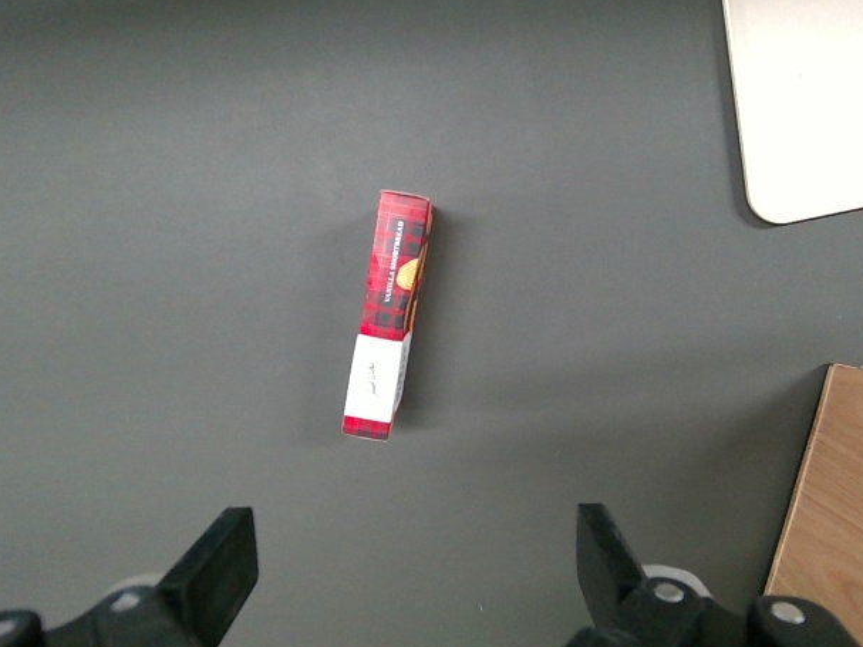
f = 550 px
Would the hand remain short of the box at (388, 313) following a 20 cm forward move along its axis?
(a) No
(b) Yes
b

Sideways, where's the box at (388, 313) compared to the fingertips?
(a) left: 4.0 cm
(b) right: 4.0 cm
a

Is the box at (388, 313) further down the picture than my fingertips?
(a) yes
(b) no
b

